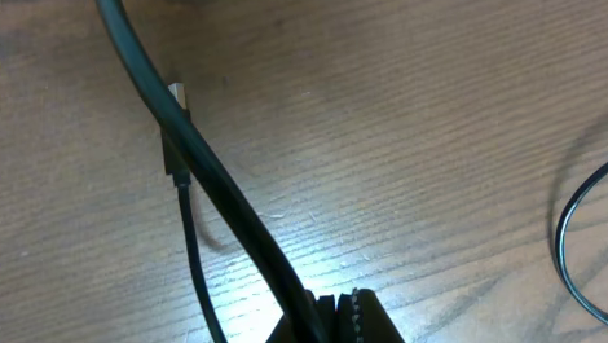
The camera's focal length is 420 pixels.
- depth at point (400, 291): 0.22m.
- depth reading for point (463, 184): 0.22m.
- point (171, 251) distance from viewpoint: 0.21m.
